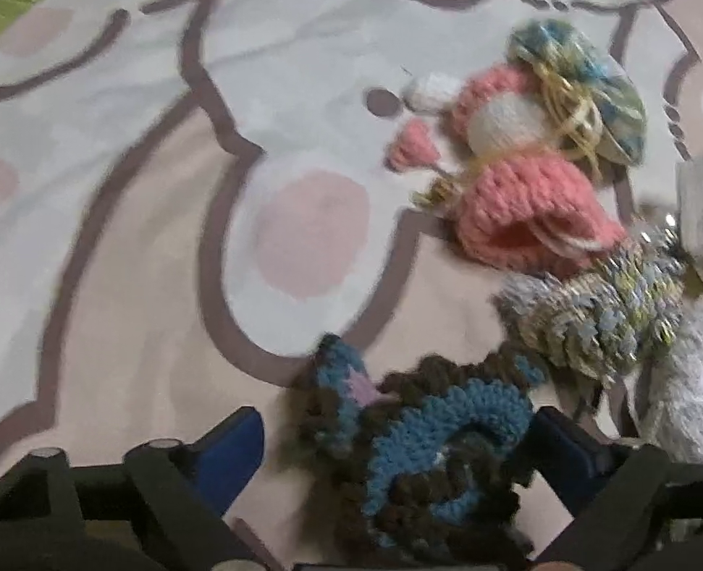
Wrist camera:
- Estimate the true distance between the bed blanket near <108, 124> and the pink knit hat near <522, 205>. Answer in millimetres.
= 177
- Estimate the true distance between the spot at <614, 310> and the spot at <222, 451>. Answer in millimetres.
= 142
- Estimate the true distance between the spot at <93, 307> and the spot at <198, 153>. Answer in millimetres.
= 79
- Estimate the true distance between the spot at <52, 374> and the spot at <156, 322>. Answer in millimetres.
= 44
- How far back from the lens is the bed blanket near <108, 124>, in millimetres?
= 216
- Is the gap between the camera and the pink knit hat near <522, 205> smaller than 100 mm? Write 1 for yes and 0 for no.
= 0
- How far into the scene is the spot at <93, 307>, counting from the camera, in millimetres?
= 183
